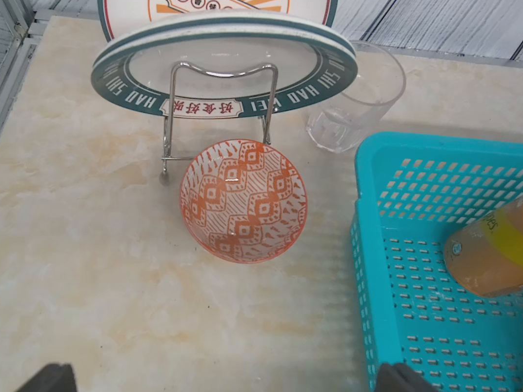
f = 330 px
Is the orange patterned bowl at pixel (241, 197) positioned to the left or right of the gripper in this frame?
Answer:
Right, I think.
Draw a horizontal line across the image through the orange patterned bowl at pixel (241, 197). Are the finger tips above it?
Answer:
No.
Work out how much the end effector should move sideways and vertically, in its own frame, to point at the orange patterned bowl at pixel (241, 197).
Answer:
Go 2.7 centimetres to the right and 7.6 centimetres down.
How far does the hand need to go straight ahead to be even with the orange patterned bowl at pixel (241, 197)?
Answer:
I'd say 23.7 centimetres.
